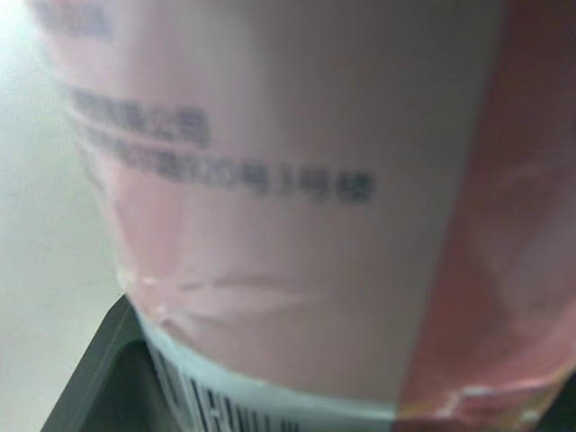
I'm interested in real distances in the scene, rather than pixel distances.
I'd like to know the distance between the spot at pixel (357, 220) and the spot at pixel (551, 47). Use a full sentence.

The straight-line distance between the spot at pixel (357, 220) and the spot at pixel (551, 47) is 7.2 cm.

I'd like to know the distance between the spot at pixel (383, 135) and the spot at pixel (241, 404). Use a full sentence.

The straight-line distance between the spot at pixel (383, 135) and the spot at pixel (241, 404) is 7.6 cm.

I'd like to know the distance between the spot at pixel (272, 337) and the spot at pixel (523, 319). Use a full sentence.

The straight-line distance between the spot at pixel (272, 337) and the spot at pixel (523, 319) is 7.7 cm.

How far off is the spot at pixel (551, 47) from whoever took this picture? Use a full sentence.

The depth at the spot at pixel (551, 47) is 9.7 cm.

Could you estimate how far the spot at pixel (523, 319) is from the camera? Use a full sentence.

Relative to the camera, the spot at pixel (523, 319) sits at a depth of 10.7 cm.

